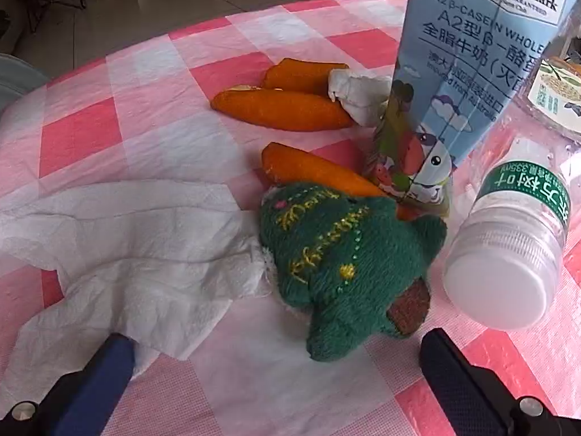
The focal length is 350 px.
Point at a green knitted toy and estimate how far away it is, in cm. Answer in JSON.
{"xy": [354, 264], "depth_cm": 10.1}
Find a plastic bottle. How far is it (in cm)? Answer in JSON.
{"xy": [539, 165], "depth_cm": 9.4}
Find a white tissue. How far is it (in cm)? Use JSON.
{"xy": [363, 95], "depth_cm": 14.4}
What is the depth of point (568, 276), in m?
0.119
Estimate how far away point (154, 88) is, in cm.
20.0
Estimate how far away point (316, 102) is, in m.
0.155
